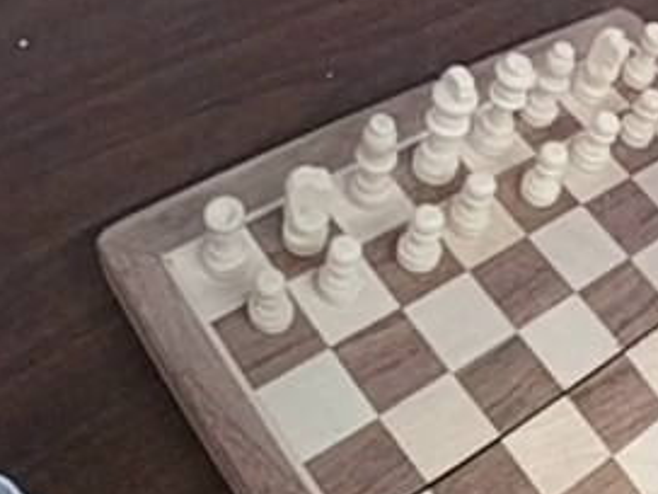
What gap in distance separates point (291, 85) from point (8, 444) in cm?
20.2

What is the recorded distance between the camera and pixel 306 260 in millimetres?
299

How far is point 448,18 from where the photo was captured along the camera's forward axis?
0.410 meters

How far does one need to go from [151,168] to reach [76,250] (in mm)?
50

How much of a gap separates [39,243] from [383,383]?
15.4 cm

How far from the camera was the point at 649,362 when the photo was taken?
286 mm

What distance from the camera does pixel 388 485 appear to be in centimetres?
25.6

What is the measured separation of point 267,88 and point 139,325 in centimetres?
14.2

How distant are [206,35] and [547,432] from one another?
0.248m

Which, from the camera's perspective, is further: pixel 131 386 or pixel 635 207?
pixel 635 207

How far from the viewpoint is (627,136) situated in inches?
13.31

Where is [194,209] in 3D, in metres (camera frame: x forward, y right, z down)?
(0.307, -0.051, -0.014)

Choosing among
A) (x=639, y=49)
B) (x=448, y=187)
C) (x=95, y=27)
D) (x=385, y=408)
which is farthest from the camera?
(x=95, y=27)

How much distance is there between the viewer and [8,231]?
12.79 inches

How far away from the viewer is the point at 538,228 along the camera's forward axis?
0.313 metres

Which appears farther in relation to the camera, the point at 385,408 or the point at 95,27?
the point at 95,27

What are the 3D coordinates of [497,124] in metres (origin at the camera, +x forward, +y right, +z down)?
(0.321, 0.067, -0.049)

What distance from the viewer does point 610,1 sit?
0.432m

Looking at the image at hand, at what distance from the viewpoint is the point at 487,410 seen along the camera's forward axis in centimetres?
27.2

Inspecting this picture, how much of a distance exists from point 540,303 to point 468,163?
6.8cm

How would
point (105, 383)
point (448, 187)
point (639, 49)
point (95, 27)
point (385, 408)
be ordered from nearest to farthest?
point (385, 408) → point (105, 383) → point (448, 187) → point (639, 49) → point (95, 27)

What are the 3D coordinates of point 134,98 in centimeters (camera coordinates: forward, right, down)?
(36.6, -9.0, -6.9)

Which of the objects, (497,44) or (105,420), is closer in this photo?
(105,420)
